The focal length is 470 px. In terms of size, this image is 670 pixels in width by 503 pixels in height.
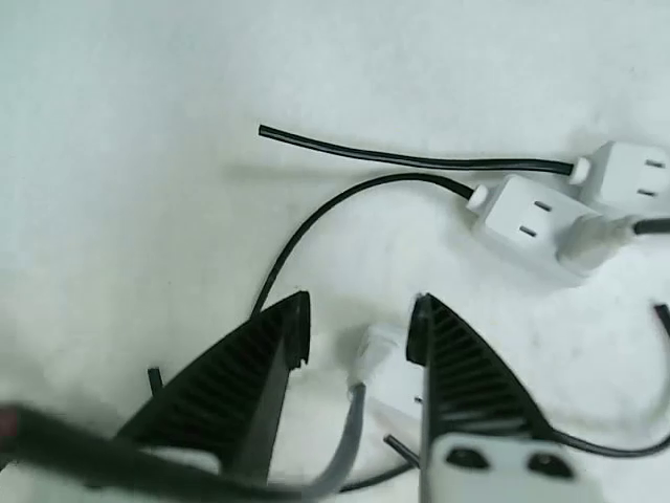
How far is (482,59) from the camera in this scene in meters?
0.21

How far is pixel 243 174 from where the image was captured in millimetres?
219

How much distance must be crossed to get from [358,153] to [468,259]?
65 mm

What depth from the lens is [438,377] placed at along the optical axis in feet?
0.32

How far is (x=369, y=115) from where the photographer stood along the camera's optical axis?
216 mm

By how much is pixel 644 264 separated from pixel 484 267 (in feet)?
0.21

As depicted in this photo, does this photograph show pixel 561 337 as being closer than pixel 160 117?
Yes

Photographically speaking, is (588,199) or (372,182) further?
(372,182)

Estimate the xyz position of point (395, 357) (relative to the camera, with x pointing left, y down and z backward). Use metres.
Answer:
(-0.021, 0.045, -0.202)

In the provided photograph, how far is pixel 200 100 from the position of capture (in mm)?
226

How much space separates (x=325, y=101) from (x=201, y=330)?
119 millimetres

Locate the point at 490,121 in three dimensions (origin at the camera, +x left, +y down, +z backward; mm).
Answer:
(-64, -58, -210)

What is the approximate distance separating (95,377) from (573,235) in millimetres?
210

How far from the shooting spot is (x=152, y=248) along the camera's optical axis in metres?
0.22

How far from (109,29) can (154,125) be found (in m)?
0.06

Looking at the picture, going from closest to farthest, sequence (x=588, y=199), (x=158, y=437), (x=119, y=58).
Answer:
(x=158, y=437) → (x=588, y=199) → (x=119, y=58)

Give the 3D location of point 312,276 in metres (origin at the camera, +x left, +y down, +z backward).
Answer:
(0.015, 0.011, -0.210)

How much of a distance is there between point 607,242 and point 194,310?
0.17 m

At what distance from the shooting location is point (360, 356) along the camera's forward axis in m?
0.20

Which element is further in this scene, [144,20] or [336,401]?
[144,20]

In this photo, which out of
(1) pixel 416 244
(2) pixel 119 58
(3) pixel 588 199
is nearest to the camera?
(3) pixel 588 199

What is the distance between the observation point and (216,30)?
0.753ft

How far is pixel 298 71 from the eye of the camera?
222 mm
